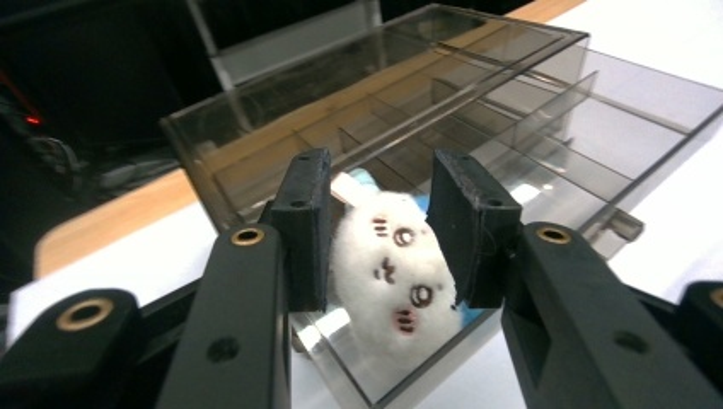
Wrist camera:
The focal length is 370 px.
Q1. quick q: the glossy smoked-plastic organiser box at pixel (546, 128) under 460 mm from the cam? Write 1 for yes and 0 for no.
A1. 1

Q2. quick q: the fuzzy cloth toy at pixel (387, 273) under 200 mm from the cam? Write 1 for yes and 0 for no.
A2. 1

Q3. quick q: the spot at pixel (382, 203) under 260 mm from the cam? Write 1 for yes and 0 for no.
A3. 1

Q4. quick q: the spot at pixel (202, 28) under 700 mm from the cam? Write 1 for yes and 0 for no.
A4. 0

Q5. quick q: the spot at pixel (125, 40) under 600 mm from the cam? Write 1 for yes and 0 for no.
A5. 0

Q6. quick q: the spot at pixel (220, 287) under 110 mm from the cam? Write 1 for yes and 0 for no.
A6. 1

